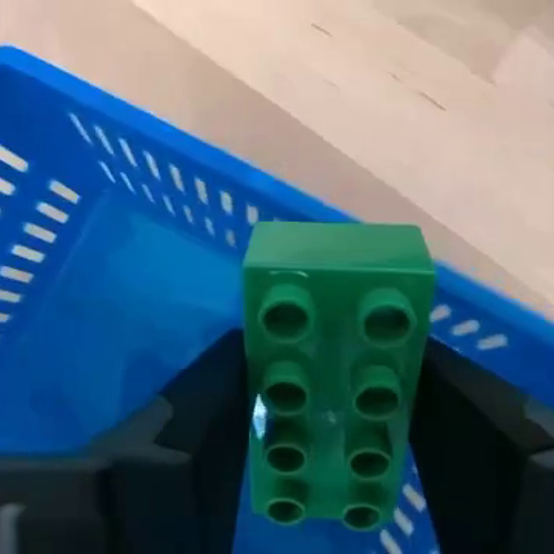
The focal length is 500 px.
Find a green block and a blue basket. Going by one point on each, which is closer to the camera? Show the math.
Green block: pixel (337, 276), depth ~ 7.5 cm
Blue basket: pixel (33, 290), depth ~ 14.7 cm
Compare the depths: 7.5 < 14.7
Closer to the camera: green block
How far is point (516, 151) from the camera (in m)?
0.155
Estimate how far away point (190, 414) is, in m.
0.069
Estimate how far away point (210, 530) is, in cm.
7.1
